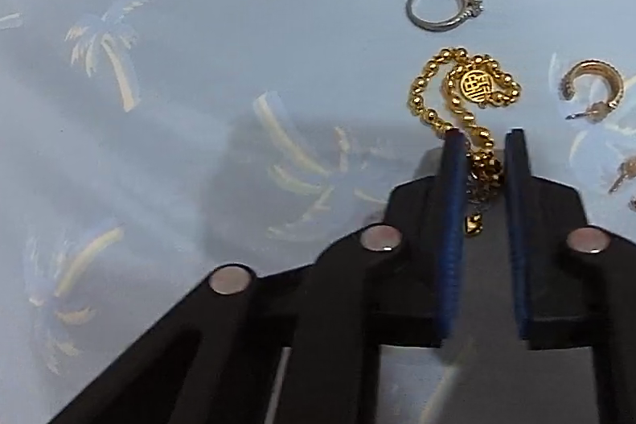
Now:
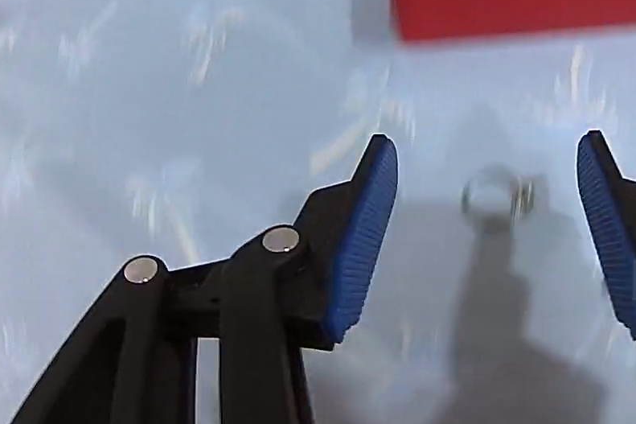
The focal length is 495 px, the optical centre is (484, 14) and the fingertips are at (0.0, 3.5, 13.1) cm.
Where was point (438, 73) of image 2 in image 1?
out of view
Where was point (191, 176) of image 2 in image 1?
[132, 11]
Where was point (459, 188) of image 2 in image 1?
out of view
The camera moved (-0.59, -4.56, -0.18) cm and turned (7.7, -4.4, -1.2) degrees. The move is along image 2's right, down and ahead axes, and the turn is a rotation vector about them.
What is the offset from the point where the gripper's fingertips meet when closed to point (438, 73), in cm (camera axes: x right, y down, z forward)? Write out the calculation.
Match in image 1: out of view, so can't triangulate
Depth ≈ 20.7 cm
Right of the camera = (x - centre x) × depth / focal length = (438 - 484) × 20.7 / 495 = -1.9 cm
Down from the camera = (y - centre y) × depth / focal length = (73 - 14) × 20.7 / 495 = 2.5 cm
From the fingertips = (right, down, depth) - fingertips = (-1.9, 2.5, 20.7) - (0.0, 3.5, 13.1) = (-1.9, -1.0, 7.6) cm
If I closed now, would that point be between the fingertips? no
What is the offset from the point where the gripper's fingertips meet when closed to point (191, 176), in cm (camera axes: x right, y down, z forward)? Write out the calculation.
Match in image 1: (132, 11)
Lens distortion: too large to triangulate
Depth ≈ 16.1 cm
Right of the camera ≈ -11.4 cm
Down from the camera ≈ 6.3 cm
From the fingertips = (right, down, depth) - fingertips = (-11.4, 6.3, 16.1) - (0.0, 3.5, 13.1) = (-11.4, 2.8, 3.0) cm
If I closed now, would that point be between the fingertips? no
